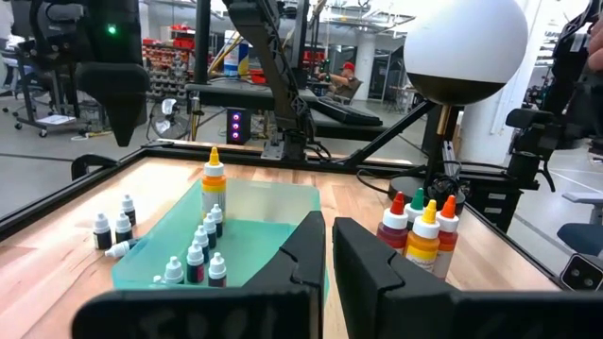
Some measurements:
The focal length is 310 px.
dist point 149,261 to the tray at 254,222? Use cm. 21.6 cm
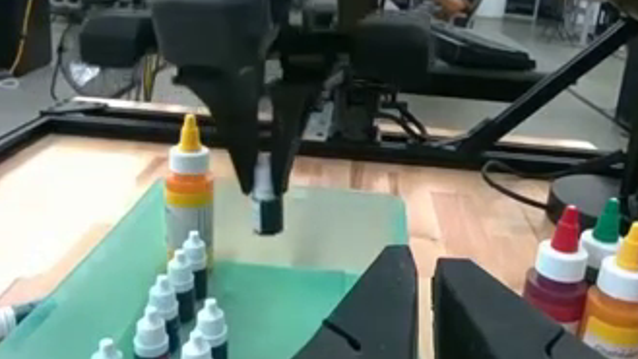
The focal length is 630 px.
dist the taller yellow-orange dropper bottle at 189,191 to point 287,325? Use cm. 13.3 cm
